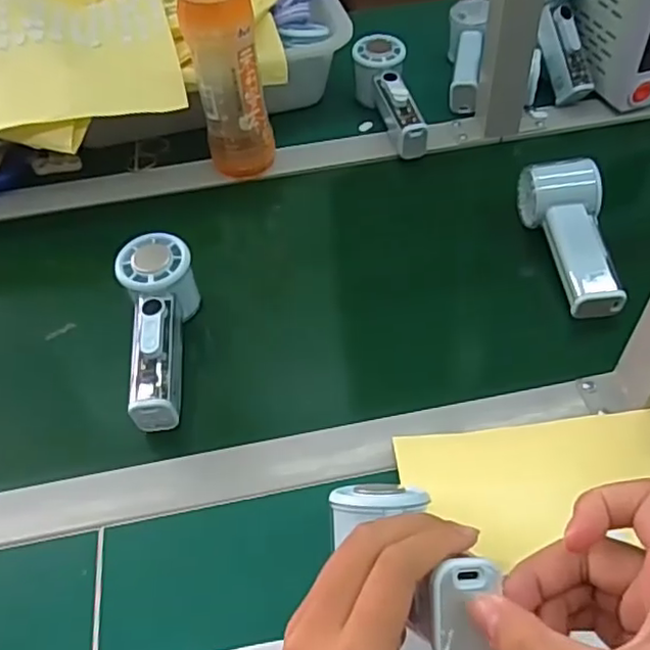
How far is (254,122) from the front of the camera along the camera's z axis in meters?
0.60

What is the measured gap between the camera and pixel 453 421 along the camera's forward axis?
46.3 cm

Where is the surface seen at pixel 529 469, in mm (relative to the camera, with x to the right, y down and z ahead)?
(137, 96, 417)

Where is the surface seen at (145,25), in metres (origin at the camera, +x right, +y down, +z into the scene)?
(-0.186, -0.312, 0.656)

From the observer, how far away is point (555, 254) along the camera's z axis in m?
0.52

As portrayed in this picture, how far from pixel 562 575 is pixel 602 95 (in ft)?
1.92

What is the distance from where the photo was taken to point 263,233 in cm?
72.2

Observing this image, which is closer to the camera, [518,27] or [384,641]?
[384,641]

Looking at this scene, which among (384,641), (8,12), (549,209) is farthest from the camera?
(8,12)

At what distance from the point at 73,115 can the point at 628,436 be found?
0.53 metres

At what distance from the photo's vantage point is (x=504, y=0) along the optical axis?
553 millimetres

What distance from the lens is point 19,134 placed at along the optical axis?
22.63 inches

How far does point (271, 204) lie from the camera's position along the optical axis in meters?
0.72

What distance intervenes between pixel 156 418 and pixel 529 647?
1.008 ft

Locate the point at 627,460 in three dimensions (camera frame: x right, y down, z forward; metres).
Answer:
(0.202, 0.091, 0.417)

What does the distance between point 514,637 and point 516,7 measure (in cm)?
52.7

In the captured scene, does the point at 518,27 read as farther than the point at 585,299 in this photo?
Yes

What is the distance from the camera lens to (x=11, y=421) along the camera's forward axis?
2.112ft

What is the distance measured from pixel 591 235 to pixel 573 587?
13.66 inches

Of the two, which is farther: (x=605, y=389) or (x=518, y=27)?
(x=518, y=27)

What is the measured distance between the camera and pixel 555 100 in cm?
67.2

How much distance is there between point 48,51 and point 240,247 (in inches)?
10.49

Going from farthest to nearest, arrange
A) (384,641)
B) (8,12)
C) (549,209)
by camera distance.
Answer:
(8,12) > (549,209) > (384,641)
